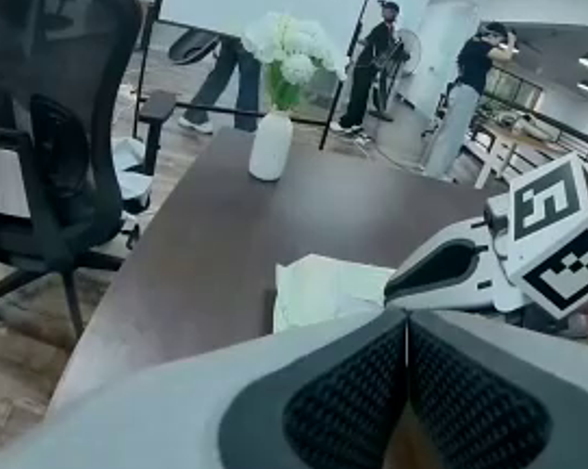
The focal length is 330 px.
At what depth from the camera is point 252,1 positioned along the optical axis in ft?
5.068

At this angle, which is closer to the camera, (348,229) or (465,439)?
(465,439)

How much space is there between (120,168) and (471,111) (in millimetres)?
2736

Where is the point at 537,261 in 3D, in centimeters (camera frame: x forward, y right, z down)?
(16.3, 14.0, 2.4)

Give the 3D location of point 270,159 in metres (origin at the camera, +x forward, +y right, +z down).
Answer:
(0.576, -0.044, -0.128)

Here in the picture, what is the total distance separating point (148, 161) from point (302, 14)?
1.317 metres

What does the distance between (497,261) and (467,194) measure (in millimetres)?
643

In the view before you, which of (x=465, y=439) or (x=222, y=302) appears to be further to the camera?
(x=222, y=302)

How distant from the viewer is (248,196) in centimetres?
53.9

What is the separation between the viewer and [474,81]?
248.9cm

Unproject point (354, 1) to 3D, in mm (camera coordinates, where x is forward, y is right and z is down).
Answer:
(1700, 304, -1448)

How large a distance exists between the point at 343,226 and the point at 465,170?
344.2 centimetres

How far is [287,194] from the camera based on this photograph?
22.70 inches

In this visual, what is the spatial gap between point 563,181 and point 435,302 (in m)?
0.136

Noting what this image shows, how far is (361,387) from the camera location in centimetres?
9.1

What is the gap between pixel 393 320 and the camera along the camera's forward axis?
0.105 m

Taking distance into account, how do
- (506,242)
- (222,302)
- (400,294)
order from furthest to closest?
(222,302), (400,294), (506,242)

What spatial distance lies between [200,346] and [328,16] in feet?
6.587

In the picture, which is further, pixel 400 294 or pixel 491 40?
pixel 491 40

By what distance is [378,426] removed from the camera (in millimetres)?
98

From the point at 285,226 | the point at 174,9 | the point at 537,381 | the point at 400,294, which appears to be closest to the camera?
the point at 537,381

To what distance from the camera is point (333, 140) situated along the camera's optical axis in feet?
10.667

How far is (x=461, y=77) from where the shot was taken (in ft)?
8.400
